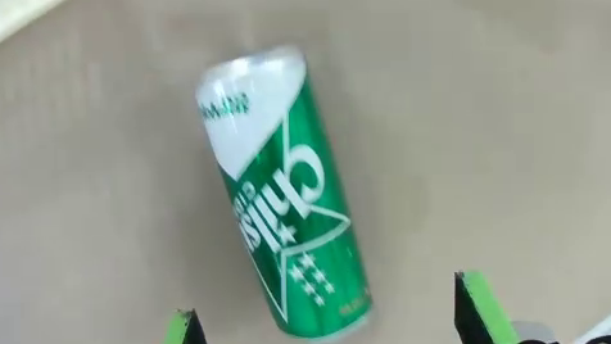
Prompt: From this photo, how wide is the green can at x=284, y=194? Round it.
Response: 5cm

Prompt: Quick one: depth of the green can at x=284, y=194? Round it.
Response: 20cm

